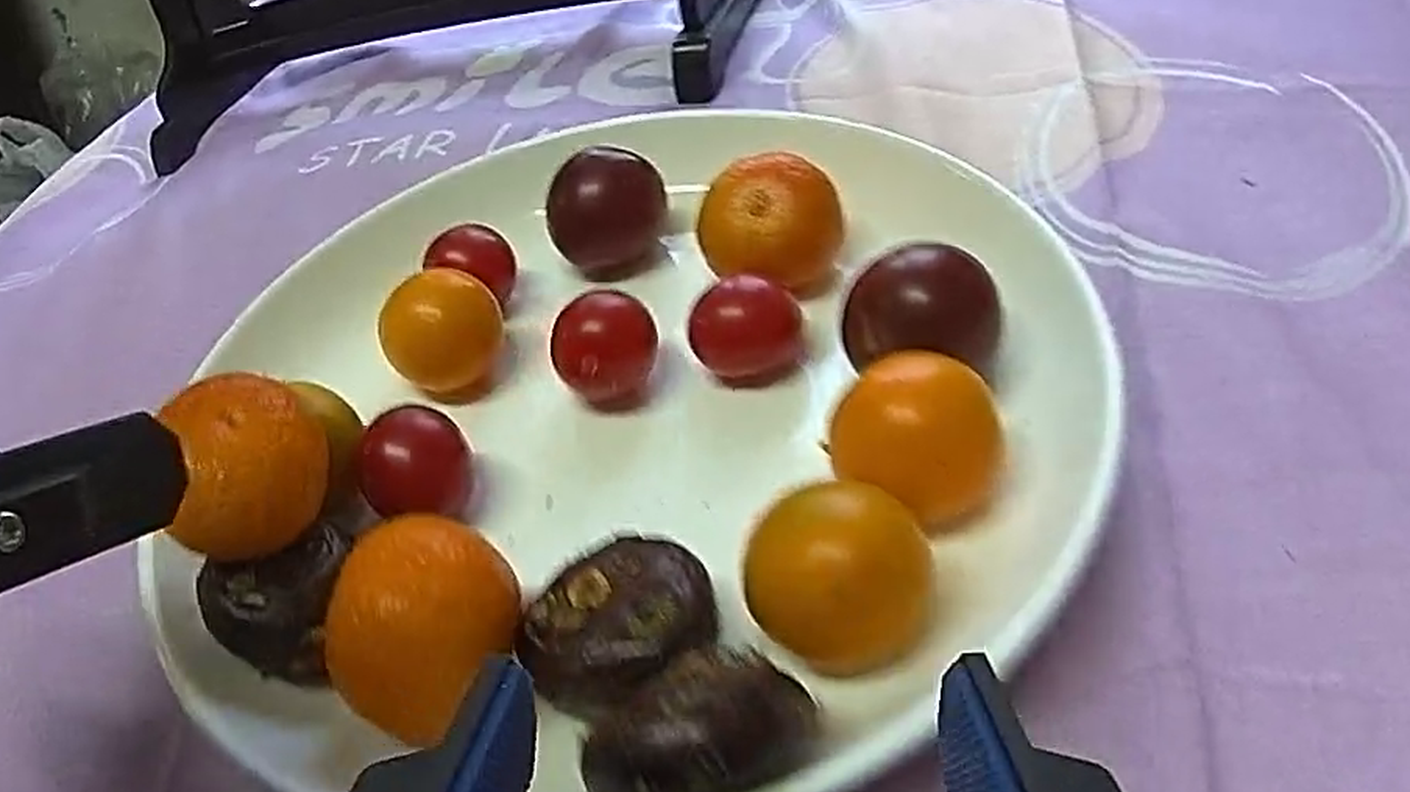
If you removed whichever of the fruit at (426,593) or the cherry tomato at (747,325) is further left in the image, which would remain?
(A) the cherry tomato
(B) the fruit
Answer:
A
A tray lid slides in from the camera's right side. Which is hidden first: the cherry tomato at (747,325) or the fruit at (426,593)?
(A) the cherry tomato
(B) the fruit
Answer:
A
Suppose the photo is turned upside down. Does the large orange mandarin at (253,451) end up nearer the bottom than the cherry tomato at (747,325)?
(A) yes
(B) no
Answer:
B
